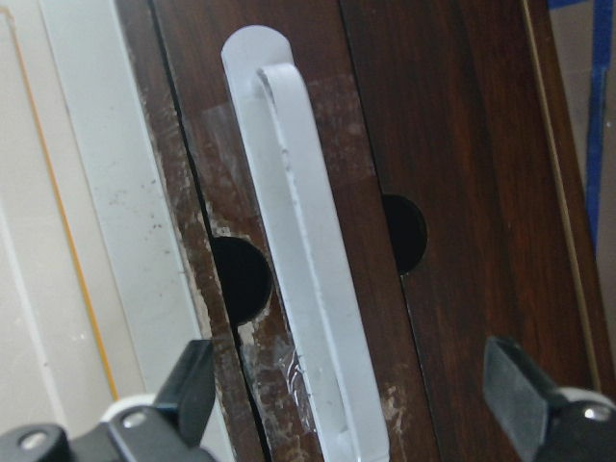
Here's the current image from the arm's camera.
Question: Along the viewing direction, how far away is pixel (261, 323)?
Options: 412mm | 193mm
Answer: 193mm

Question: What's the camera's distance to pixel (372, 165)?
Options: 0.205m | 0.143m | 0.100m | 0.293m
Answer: 0.205m

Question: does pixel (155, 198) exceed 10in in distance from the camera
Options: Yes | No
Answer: No

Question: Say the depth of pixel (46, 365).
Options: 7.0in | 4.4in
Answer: 7.0in

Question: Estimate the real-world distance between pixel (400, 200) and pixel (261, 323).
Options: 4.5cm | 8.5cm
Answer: 8.5cm

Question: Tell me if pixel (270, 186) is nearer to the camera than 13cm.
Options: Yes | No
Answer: No

